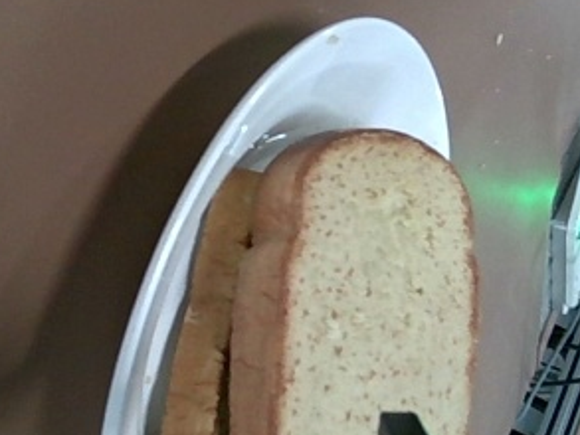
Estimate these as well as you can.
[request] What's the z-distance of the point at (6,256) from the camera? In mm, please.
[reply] 177 mm.
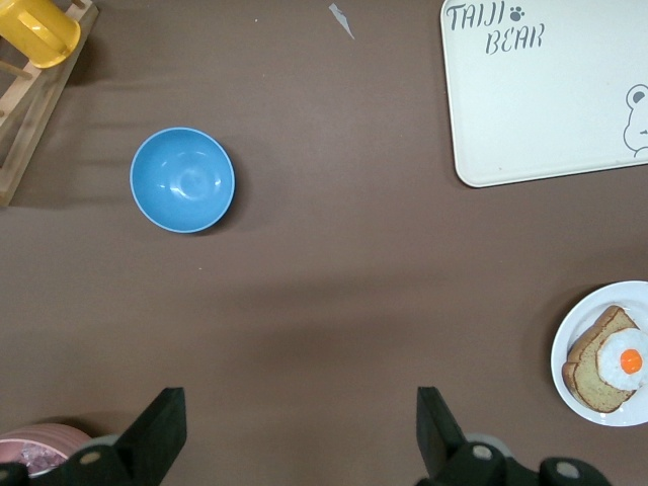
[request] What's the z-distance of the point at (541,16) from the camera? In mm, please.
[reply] 533 mm.
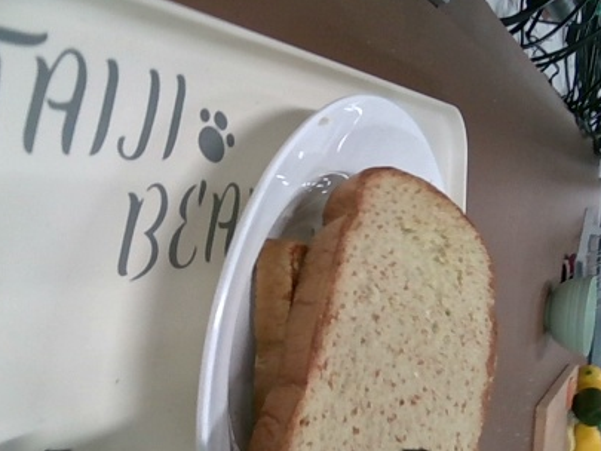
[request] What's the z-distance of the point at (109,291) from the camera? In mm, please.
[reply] 177 mm.
